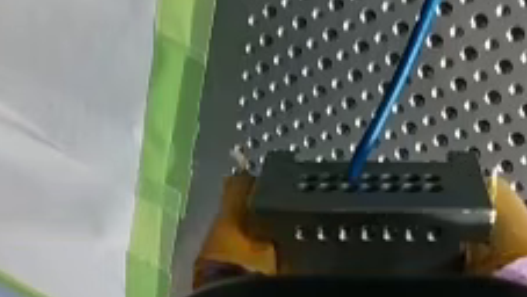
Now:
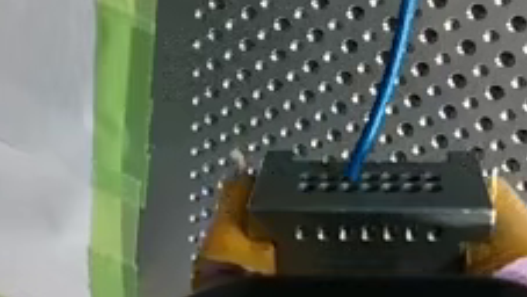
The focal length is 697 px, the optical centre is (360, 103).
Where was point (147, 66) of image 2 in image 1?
[197, 91]
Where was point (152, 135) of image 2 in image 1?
[196, 153]
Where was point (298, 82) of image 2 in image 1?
[336, 116]
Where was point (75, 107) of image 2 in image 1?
[126, 123]
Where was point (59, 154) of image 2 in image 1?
[107, 163]
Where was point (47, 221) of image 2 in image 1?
[89, 224]
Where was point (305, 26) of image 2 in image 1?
[346, 67]
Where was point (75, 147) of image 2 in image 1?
[123, 158]
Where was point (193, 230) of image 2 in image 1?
hidden
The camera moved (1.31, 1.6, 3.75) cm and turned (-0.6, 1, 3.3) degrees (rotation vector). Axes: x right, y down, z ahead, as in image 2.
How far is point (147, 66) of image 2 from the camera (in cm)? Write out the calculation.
In image 1: (197, 91)
Lens distortion: small
With the camera's turn undone = (197, 91) rotated by (0.6, -1, -3.3) degrees = (183, 93)
Disparity in x = 183 - 147 = 36 px
Pixels from centre = 183 - 360 = -177 px
Depth = (focal length * move right - pixels from centre * move ahead) / disparity = (697 * 1.31 - (-177) * 3.75) / 36 = (913.07 - (-663.75)) / 36 = 1576.82 / 36 = 43.8 cm
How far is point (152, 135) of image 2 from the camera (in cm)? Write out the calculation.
In image 1: (196, 153)
Lens distortion: small
With the camera's turn undone = (196, 153) rotated by (0.6, -1, -3.3) degrees = (186, 156)
Disparity in x = 186 - 152 = 34 px
Pixels from centre = 186 - 360 = -174 px
Depth = (focal length * move right - pixels from centre * move ahead) / disparity = (697 * 1.31 - (-174) * 3.75) / 34 = (913.07 - (-652.5)) / 34 = 1565.57 / 34 = 46.0 cm
